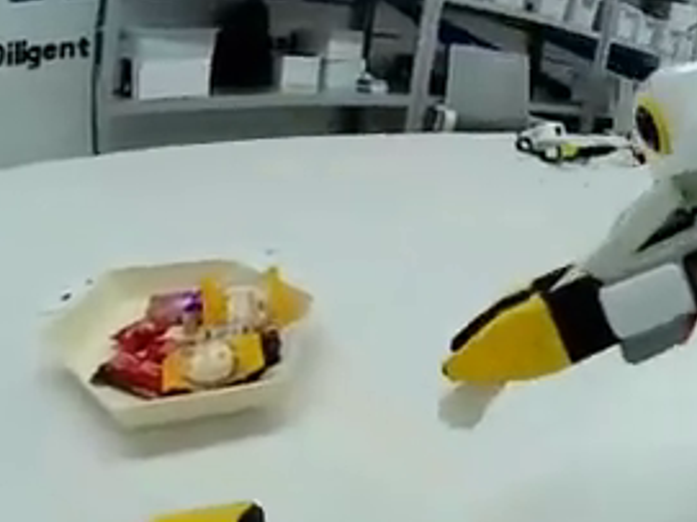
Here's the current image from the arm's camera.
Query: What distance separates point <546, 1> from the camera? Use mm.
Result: 2845mm
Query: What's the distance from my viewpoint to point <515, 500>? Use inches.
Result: 11.2in
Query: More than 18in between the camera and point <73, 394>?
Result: No
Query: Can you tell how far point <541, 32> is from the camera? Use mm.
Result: 3354mm
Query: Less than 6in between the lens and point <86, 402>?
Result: No
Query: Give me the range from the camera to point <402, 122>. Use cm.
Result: 301.5cm
